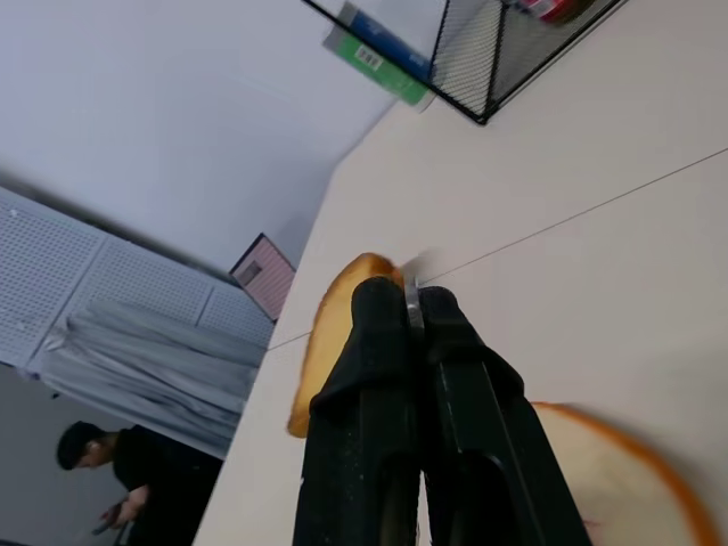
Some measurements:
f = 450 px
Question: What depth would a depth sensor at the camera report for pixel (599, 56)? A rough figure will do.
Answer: Its depth is about 0.29 m.

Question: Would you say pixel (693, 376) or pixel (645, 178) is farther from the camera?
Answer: I think pixel (645, 178).

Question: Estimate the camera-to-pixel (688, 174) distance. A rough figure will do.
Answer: Approximately 0.20 m.

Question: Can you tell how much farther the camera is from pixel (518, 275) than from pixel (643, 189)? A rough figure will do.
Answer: 0.05 m farther.

